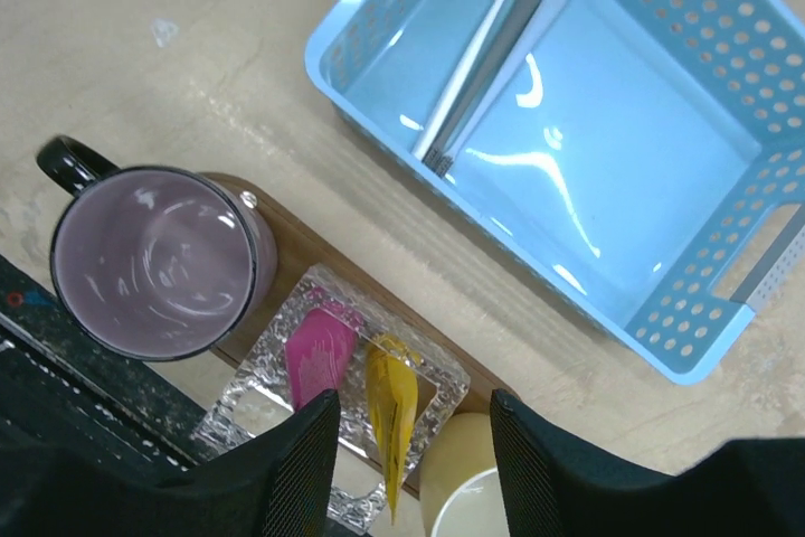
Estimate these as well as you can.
Q1. How far forward until the jaws are level with the purple mug? I need it in inches. Answer in a sentence.
A1. The remaining forward travel before the fingers are even with the purple mug is 5.5 inches.

Q2. How far off are the gripper fingertips from the basket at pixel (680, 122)? I need it in inches. Answer in a sentence.
A2. Distance from the claw tips to the basket is estimated at 12.8 inches.

Q3. left or right for the purple mug
Answer in a sentence.
A3. Aligning the TCP with the purple mug requires a shift to the left.

